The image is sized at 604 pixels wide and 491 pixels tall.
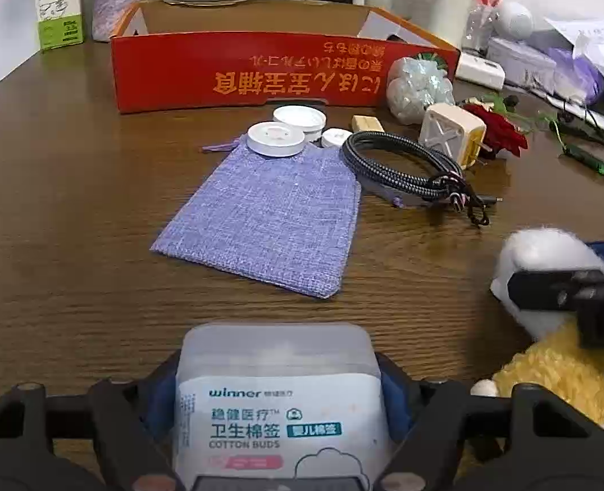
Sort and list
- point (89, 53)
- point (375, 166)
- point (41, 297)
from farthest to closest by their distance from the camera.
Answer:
point (89, 53)
point (375, 166)
point (41, 297)

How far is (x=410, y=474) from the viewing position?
0.205 ft

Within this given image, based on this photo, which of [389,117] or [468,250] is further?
[389,117]

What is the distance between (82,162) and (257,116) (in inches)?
6.05

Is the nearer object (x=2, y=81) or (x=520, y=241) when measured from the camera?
(x=520, y=241)

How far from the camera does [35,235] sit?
8.51 inches

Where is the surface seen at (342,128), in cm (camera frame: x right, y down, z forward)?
(3.6, -10.1, 35.7)

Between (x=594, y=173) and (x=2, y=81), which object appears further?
(x=2, y=81)

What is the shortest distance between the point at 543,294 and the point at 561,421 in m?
0.099

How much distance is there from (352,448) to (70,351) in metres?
0.130

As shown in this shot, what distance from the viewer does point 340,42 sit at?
0.344 m

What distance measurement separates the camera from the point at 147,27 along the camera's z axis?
482 mm

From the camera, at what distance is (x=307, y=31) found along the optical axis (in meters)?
0.544

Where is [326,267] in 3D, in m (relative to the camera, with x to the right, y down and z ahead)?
(0.012, 0.011, 0.213)

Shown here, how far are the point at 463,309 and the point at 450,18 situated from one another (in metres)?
0.540

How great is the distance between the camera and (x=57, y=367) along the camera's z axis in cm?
15.6

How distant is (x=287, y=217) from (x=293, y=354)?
133 mm

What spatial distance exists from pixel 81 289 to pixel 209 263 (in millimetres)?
67

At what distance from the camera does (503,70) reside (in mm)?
562

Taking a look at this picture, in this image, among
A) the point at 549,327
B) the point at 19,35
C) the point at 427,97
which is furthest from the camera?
the point at 19,35

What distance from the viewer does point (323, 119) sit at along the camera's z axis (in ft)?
1.072

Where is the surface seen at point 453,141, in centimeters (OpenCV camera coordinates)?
(11.9, -8.2, 31.2)

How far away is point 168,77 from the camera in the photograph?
32.9 cm
